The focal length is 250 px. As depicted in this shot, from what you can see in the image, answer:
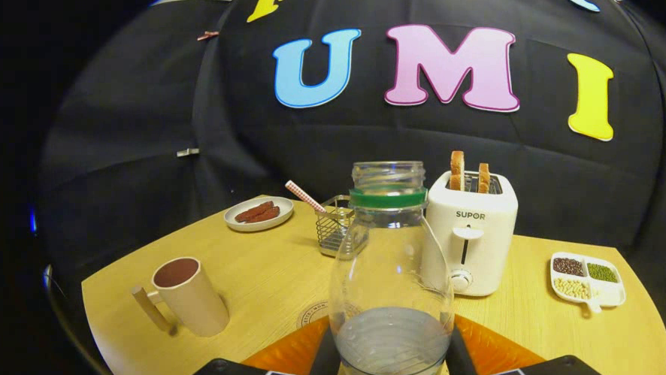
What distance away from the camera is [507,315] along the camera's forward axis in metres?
0.214

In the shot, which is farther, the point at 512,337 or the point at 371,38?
the point at 371,38

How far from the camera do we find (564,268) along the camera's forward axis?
250mm

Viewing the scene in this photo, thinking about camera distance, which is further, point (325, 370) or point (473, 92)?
point (473, 92)

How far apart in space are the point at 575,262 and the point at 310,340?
462 millimetres

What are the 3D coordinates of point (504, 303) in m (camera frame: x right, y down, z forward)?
(0.227, 0.180, 0.240)

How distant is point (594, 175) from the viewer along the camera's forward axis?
352 millimetres

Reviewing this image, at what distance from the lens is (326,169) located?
0.741 metres

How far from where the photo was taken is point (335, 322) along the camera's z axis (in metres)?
0.097

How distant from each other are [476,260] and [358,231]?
0.809ft

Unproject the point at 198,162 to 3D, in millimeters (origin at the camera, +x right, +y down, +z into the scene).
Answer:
(-632, -150, 1021)

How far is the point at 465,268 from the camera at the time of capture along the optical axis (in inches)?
10.64

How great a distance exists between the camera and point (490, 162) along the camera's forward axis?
1.639 ft

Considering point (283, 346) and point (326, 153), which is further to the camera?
point (326, 153)

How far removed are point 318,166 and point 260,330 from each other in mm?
571

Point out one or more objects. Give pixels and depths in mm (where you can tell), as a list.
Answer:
- clear bottle (391, 291)
- red-and-white checked straw (304, 195): 418 mm
- pale wood-grain table (260, 280): 374 mm
- orange coaster (492, 348): 70 mm
- white toaster (473, 239): 252 mm

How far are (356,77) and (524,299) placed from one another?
2.270ft

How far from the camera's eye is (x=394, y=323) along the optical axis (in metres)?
0.084
